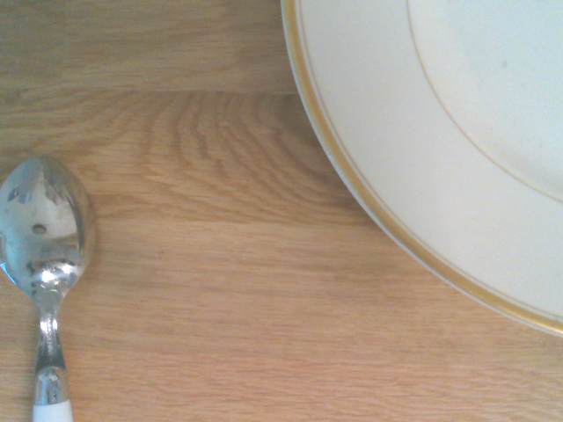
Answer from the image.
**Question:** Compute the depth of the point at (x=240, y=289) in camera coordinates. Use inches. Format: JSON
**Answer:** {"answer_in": 8.0}

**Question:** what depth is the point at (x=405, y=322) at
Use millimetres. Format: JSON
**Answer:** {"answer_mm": 201}

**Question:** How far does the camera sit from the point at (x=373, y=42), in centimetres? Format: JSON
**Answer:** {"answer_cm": 18.6}

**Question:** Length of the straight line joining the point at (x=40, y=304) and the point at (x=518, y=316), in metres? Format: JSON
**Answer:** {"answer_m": 0.163}

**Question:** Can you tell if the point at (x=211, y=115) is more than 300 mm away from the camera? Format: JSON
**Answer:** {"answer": false}

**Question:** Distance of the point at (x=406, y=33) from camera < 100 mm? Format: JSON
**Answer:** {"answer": false}

